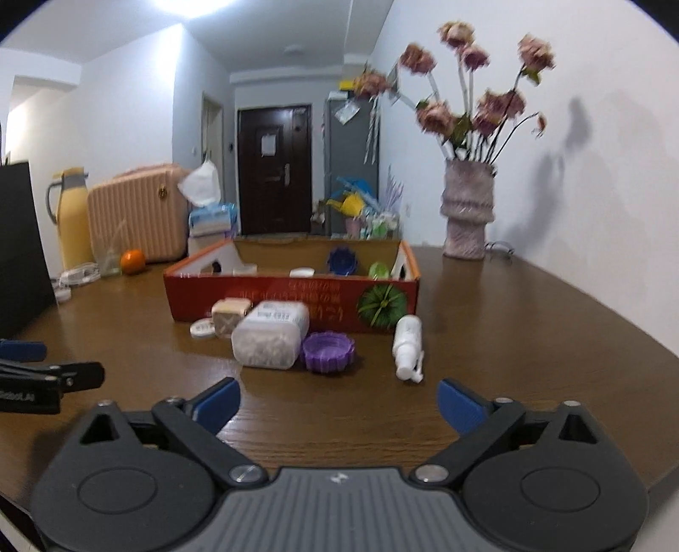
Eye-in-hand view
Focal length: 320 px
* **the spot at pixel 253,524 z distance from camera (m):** 0.04
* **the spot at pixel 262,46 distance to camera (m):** 2.83
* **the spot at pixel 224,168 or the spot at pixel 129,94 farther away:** spot at pixel 224,168
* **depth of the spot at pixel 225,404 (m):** 0.11
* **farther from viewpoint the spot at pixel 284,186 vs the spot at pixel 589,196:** spot at pixel 284,186
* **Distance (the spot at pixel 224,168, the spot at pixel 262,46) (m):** 1.82
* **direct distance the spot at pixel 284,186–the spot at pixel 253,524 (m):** 5.02
